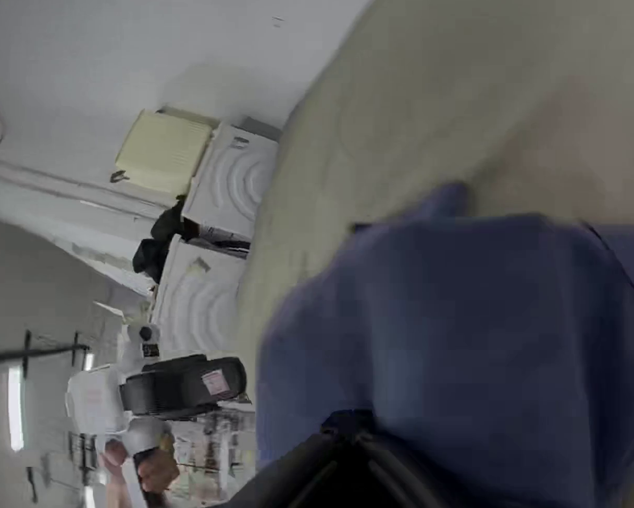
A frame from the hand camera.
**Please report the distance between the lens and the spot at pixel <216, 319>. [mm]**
1184mm

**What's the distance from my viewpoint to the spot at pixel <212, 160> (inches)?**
51.9in

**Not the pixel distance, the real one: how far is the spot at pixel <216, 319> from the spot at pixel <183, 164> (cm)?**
71.7cm

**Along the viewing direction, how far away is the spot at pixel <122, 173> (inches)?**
57.2in

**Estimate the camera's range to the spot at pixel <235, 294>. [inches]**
48.1in

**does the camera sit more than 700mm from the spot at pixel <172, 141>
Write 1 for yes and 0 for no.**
1

